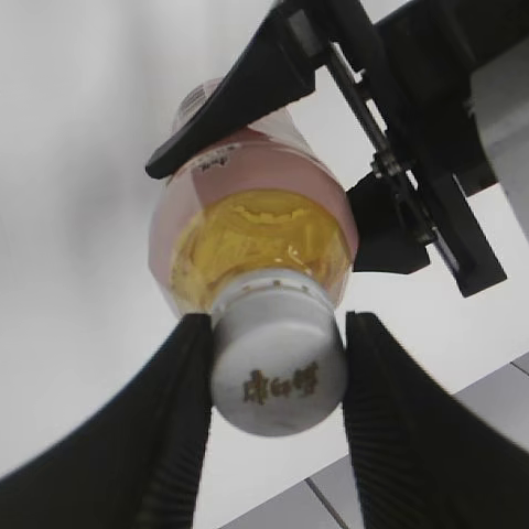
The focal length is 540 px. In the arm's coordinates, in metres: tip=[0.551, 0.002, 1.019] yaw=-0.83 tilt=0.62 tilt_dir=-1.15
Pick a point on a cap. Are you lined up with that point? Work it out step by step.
Cap: at (279, 375)
Spot straight below the gripper: (8, 73)
Offset right in the image ≈ -0.009 m, after correcting for the viewing angle (in raw pixels, the point is right of the landing spot)
Offset up in the image ≈ 0.011 m, after correcting for the viewing angle (in raw pixels, the point is below the landing spot)
Image right, in the arm's axes = (cos(yaw), sin(yaw)) = (cos(-0.83), sin(-0.83)) = (0.675, -0.738)
Image up, in the arm's axes = (-sin(yaw), cos(yaw)) = (0.738, 0.675)
Move = offset right × image right + offset up × image up = -0.009 × (0.675, -0.738) + 0.011 × (0.738, 0.675) = (0.002, 0.014) m
Goal = tip + move = (0.551, 0.002) + (0.002, 0.014) = (0.553, 0.016) m
Distance to move = √(0.002² + 0.014²) = 0.014 m
Lined up (within 0.02 m)? 0.014 < 0.02, so yes
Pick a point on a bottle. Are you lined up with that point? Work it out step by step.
Bottle: at (261, 220)
Spot straight below the gripper: (8, 73)
Offset right in the image ≈ 0.011 m
Offset up in the image ≈ 0.020 m, after correcting for the viewing angle (in raw pixels, the point is below the landing spot)
Image right, in the arm's axes = (cos(yaw), sin(yaw)) = (cos(-0.83), sin(-0.83)) = (0.675, -0.738)
Image up, in the arm's axes = (-sin(yaw), cos(yaw)) = (0.738, 0.675)
Move = offset right × image right + offset up × image up = 0.011 × (0.675, -0.738) + 0.020 × (0.738, 0.675) = (0.022, 0.005) m
Goal = tip + move = (0.551, 0.002) + (0.022, 0.005) = (0.573, 0.007) m
Distance to move = √(0.022² + 0.005²) = 0.023 m
Lined up (within 0.02 m)? 0.023 ≥ 0.02, so no
